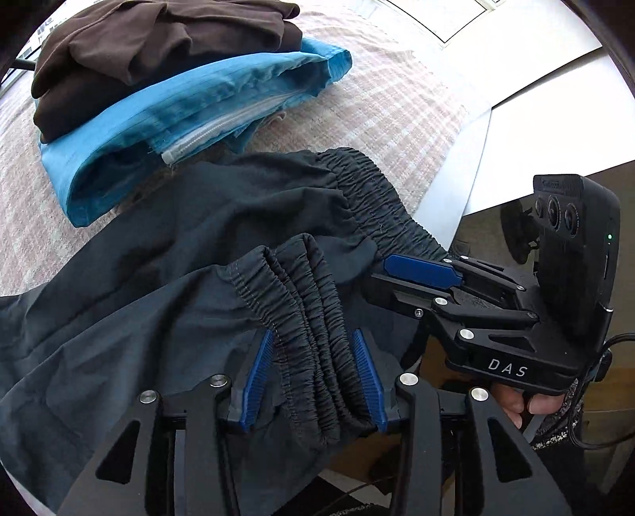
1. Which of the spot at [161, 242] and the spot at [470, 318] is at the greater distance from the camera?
spot at [161, 242]
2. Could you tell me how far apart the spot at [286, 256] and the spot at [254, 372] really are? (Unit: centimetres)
8.2
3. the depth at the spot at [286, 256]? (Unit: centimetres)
15.3
